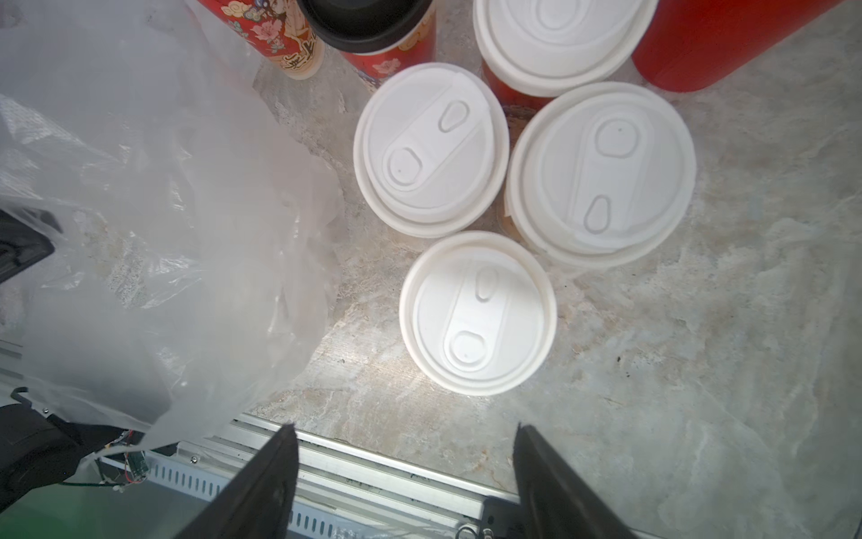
Viewing the camera frame through a mirror by mistake, on which side of the gripper would the white-lidded cup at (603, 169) seem to be, left or right? -> Left
Suppose the image is mirrored top-to-bottom; is the white-lidded cup then positioned lower in it than the white lid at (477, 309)? -> Yes
If the white-lidded cup gets towed away from the middle of the image, which side goes last, right or left? -> Left
To drag a selection box from the center of the white lid to the center of the white-lidded cup in top-origin pixel coordinates, would the y displacement be negative or positive? -> Negative
